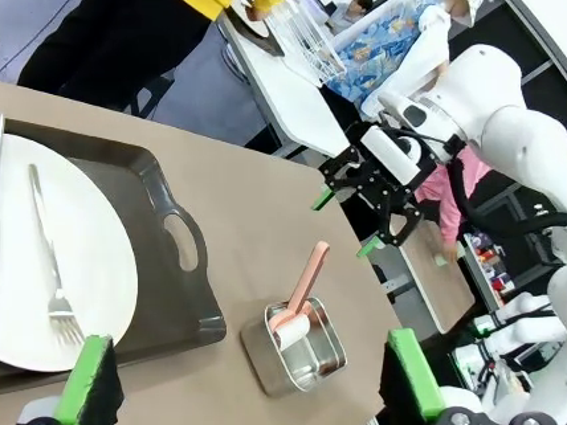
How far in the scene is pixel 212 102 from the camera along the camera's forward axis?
2.888m

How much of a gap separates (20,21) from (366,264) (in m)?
1.870

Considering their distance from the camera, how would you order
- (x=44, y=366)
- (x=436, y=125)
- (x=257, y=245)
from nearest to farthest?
1. (x=44, y=366)
2. (x=436, y=125)
3. (x=257, y=245)

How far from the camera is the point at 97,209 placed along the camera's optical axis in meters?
0.515

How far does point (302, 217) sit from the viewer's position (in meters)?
1.025

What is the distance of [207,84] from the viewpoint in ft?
9.706

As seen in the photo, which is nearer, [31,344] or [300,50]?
[31,344]

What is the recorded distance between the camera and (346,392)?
2.584 feet

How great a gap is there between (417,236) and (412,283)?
1.224 feet

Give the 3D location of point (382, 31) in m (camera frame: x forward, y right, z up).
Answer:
(2.095, 0.467, 0.835)

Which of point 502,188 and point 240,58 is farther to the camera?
point 502,188

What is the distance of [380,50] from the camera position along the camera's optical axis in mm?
2087

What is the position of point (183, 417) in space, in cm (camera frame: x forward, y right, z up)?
(48.2, -10.5, -22.3)

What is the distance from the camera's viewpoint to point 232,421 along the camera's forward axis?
0.538 m

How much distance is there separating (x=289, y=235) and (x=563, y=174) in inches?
21.18

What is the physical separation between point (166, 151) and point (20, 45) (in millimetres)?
1584

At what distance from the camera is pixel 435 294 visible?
6.970 feet

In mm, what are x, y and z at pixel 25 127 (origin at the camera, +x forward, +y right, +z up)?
(480, -287, 96)

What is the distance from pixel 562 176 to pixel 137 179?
1.808 feet

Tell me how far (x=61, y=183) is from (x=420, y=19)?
189.6 centimetres

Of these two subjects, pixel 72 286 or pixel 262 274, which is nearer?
pixel 72 286

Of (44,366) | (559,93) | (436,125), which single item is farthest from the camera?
(559,93)

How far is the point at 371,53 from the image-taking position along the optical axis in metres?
2.112
